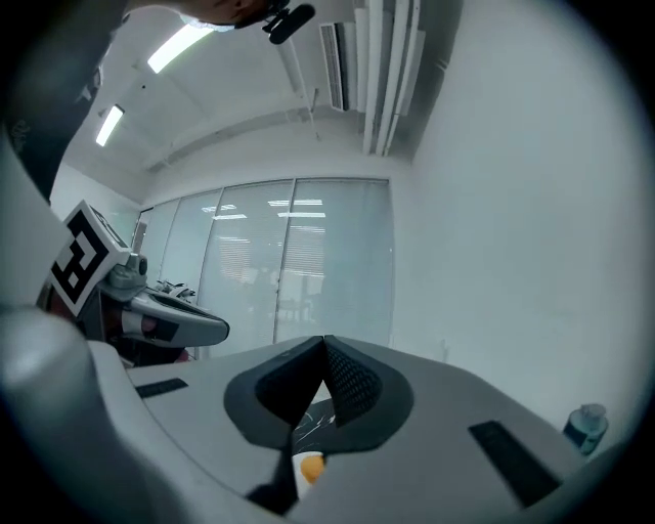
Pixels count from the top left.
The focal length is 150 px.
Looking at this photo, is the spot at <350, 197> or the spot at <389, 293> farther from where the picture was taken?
The spot at <350, 197> is the more distant one.

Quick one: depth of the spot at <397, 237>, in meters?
I'd estimate 1.39 m.

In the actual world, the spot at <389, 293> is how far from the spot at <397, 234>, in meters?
Roughly 0.56 m.

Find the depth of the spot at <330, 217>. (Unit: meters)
I'd estimate 1.56 m.

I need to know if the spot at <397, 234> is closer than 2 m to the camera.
yes

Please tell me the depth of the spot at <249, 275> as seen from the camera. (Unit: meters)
1.51 m.

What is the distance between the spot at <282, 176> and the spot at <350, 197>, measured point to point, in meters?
Estimated: 0.85 m.

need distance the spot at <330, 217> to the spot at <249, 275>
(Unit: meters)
About 1.04 m, straight-line.

